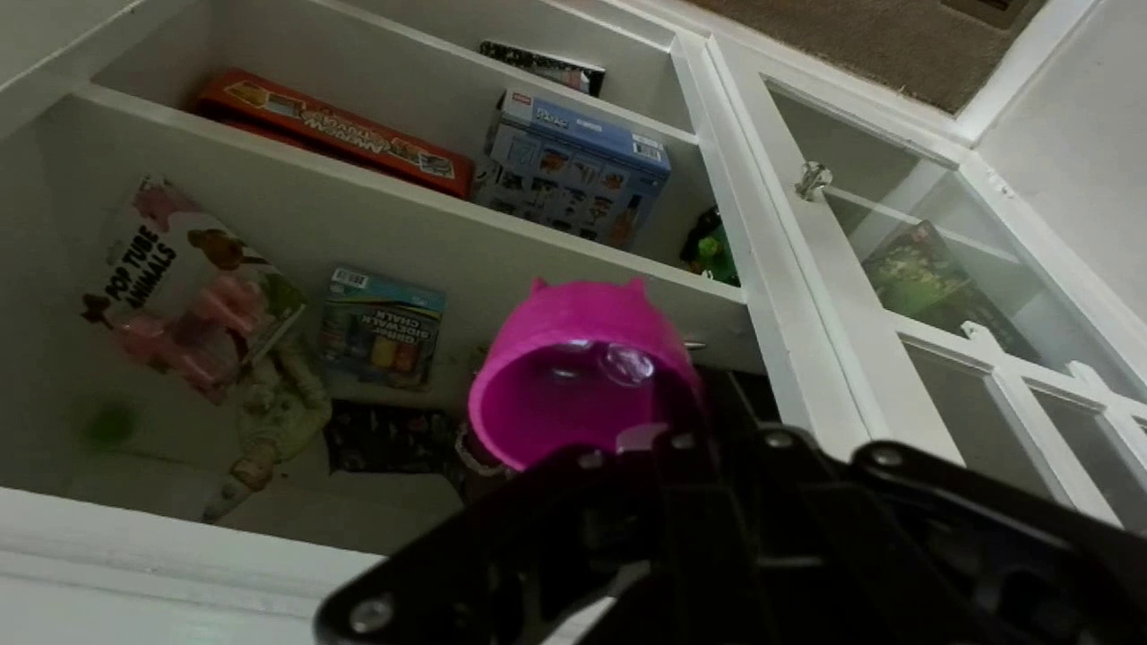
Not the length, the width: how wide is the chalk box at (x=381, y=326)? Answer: Something like 9.4cm.
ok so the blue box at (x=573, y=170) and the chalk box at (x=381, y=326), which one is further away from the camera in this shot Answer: The blue box is more distant.
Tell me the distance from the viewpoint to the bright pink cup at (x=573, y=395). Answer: 19.4cm or so.
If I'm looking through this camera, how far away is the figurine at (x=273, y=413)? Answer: Looks like 55.6cm.
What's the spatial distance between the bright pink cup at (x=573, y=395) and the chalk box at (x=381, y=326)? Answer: The distance is about 37.3cm.
